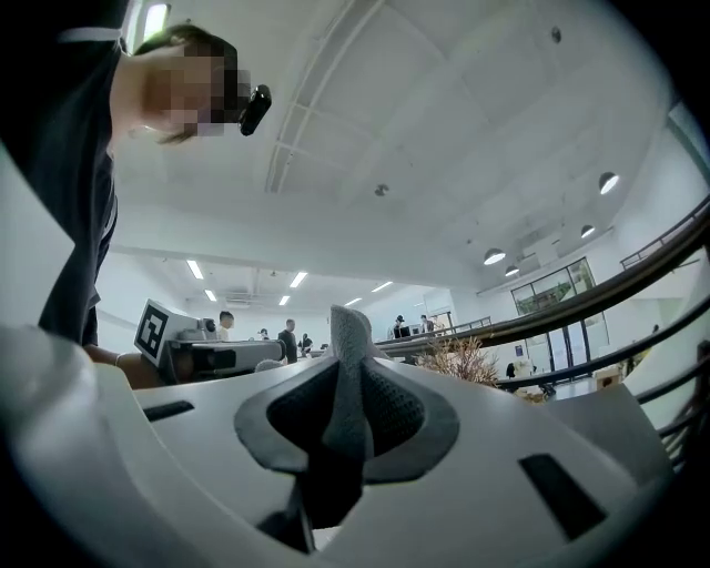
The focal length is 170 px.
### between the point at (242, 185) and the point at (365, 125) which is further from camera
My answer is the point at (242, 185).

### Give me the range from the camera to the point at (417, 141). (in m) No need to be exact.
The depth is 2.1 m.

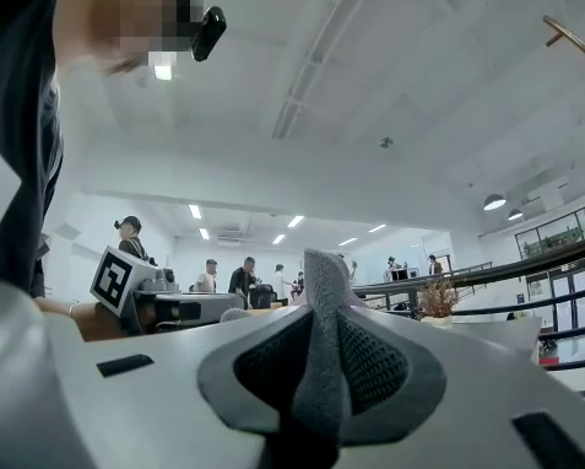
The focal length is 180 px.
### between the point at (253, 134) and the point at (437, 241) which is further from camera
My answer is the point at (437, 241).

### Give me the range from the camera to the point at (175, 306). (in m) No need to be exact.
The depth is 0.2 m.

